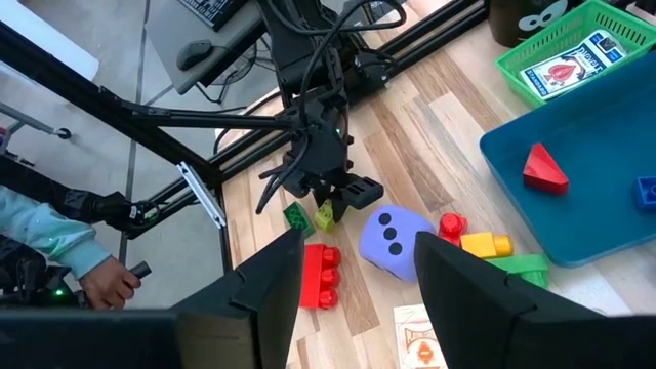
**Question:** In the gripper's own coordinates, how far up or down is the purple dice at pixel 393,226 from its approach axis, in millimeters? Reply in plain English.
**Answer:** The up/down move of the end effector in its own frame that lines it up with the purple dice at pixel 393,226 is 142 mm down.

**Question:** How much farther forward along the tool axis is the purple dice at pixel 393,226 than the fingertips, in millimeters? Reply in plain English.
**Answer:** Moving straight along its axis, the tool tip reaches the level of the purple dice at pixel 393,226 after 286 mm.

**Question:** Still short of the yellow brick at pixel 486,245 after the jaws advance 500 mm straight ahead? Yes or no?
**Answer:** no

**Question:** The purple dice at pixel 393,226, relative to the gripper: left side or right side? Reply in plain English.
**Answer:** To grasp the purple dice at pixel 393,226, the jaws have to slide right.

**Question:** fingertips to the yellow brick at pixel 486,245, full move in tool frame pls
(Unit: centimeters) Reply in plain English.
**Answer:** The TCP reaches the yellow brick at pixel 486,245 after a tool-frame translation of 18.5 cm to the right, 15.7 cm down and 26.3 cm forward.

